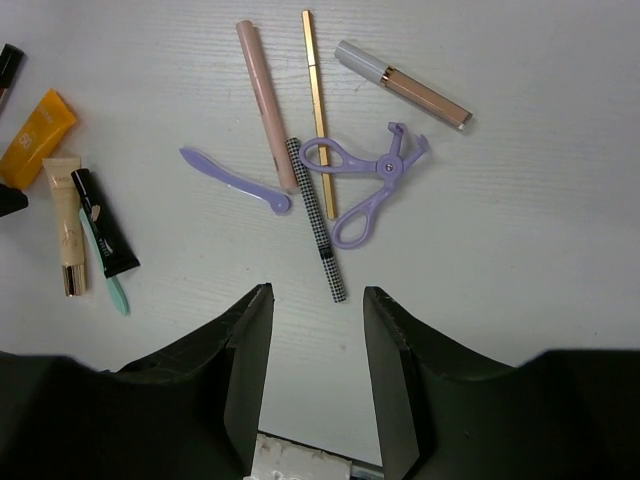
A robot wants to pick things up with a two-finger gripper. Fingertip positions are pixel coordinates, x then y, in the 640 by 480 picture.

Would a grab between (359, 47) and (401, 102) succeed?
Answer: No

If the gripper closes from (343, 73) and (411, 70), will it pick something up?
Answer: No

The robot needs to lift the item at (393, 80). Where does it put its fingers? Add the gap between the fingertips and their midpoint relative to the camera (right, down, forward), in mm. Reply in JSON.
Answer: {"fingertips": [[382, 99], [407, 66]], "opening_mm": 27, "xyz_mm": [55, -108, 274]}

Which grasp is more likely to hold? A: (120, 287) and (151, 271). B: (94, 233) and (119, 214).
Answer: B

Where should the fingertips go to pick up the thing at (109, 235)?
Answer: [[92, 251], [121, 190]]

